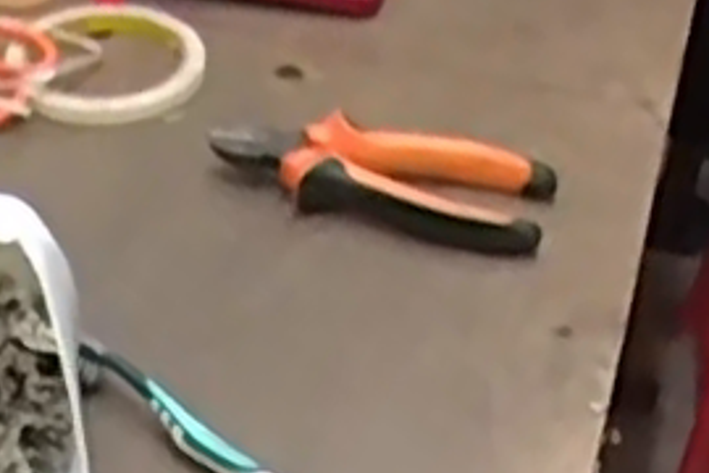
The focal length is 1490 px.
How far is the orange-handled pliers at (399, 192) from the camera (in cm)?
66.7
